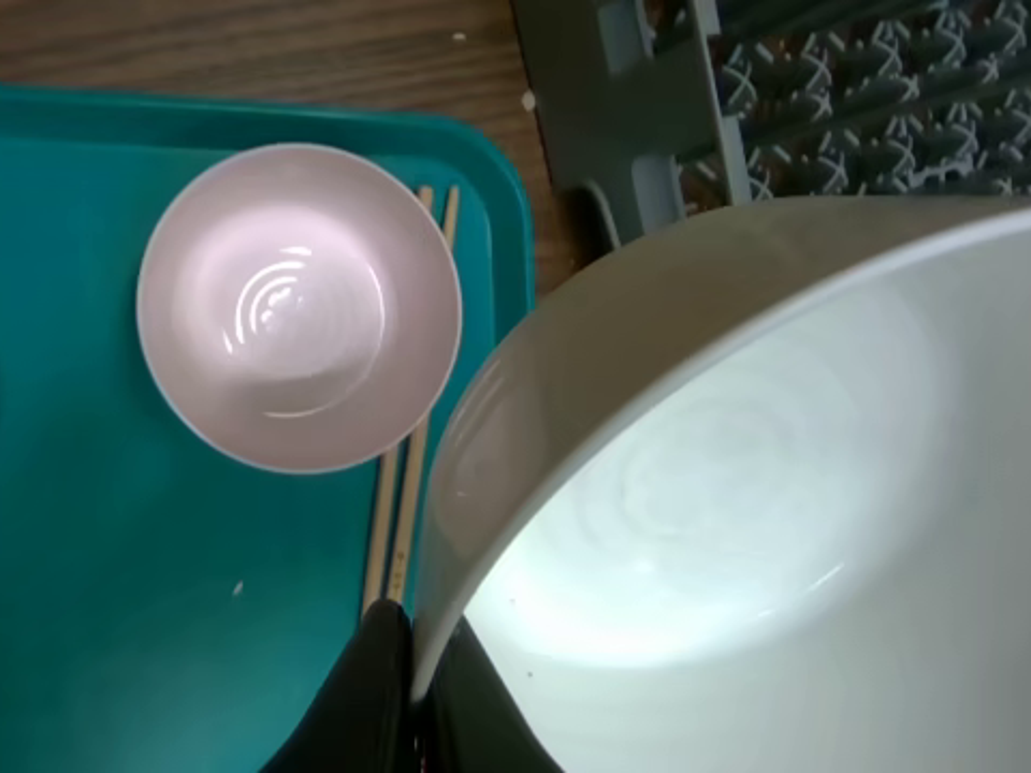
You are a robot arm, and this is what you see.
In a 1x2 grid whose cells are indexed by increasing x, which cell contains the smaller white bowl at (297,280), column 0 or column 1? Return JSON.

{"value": "column 0"}

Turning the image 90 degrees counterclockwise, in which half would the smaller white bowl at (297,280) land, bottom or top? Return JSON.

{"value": "bottom"}

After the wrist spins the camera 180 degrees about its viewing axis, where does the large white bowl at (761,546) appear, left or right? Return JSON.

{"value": "left"}

